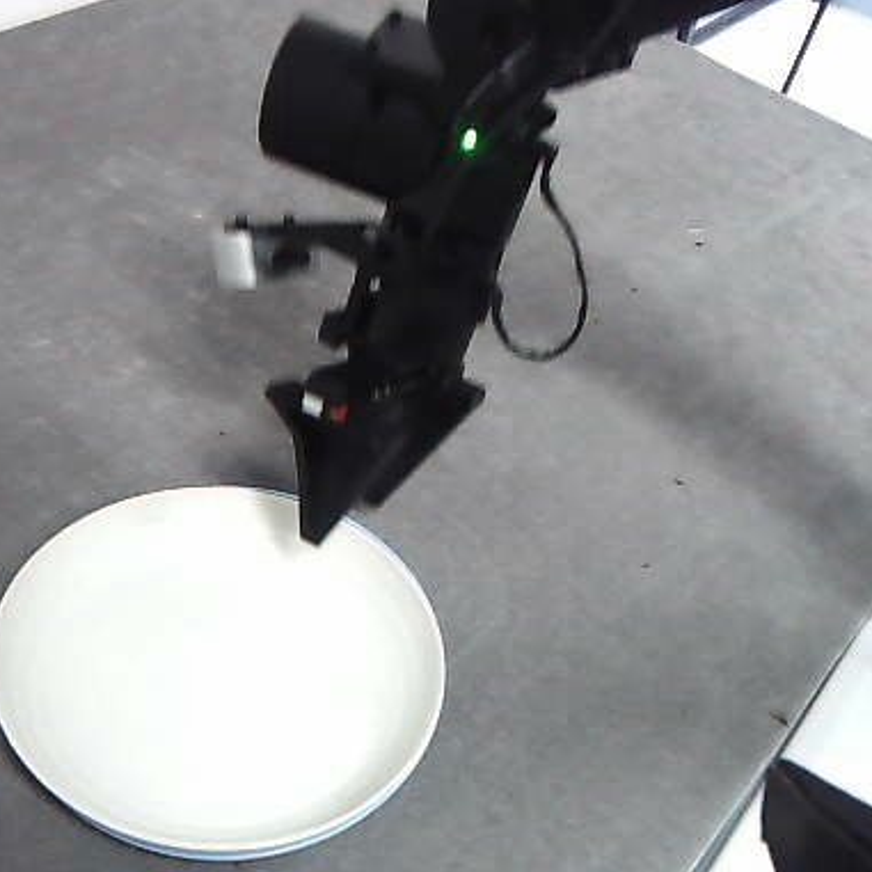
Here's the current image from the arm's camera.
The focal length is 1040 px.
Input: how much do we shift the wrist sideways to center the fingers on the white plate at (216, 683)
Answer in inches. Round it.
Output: 3 inches to the left
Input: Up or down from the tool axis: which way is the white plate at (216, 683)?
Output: Down
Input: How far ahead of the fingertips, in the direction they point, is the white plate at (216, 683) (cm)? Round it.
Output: Roughly 33 centimetres
